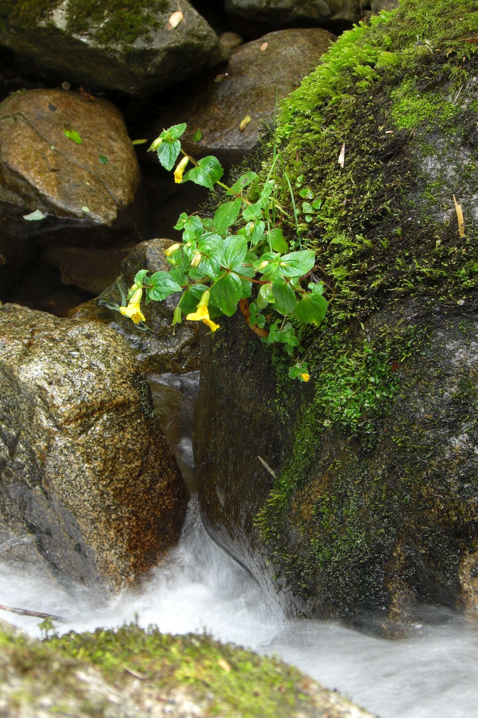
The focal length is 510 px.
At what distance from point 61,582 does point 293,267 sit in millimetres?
2403

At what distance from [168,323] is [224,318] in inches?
84.6

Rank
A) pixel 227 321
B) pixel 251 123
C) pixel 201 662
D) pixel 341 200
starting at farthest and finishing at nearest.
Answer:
pixel 251 123
pixel 227 321
pixel 341 200
pixel 201 662

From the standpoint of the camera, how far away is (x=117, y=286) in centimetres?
540

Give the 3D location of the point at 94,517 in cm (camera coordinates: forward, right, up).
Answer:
(292, -82, -90)

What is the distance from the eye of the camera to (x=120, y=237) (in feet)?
22.6

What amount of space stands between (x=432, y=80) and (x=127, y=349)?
2252mm

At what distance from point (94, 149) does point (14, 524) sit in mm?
5919

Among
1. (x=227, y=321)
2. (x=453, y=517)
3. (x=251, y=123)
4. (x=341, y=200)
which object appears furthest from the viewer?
(x=251, y=123)

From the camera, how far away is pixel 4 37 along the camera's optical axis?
23.8 ft

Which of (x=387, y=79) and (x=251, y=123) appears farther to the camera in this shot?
(x=251, y=123)

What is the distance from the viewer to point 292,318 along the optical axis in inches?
96.3

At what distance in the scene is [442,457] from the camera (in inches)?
81.0

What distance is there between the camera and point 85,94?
7.92 m

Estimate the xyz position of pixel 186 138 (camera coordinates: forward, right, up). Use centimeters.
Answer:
(847, -87, 365)

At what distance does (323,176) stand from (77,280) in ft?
14.2

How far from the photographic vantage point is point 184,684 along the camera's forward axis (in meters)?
1.25

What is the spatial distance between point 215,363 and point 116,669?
1.98 metres

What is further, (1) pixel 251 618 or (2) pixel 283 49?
(2) pixel 283 49

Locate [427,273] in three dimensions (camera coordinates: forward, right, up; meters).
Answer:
(2.19, 0.80, 0.36)

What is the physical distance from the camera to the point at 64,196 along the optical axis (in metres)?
6.96

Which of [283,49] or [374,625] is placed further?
[283,49]

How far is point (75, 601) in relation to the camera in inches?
121
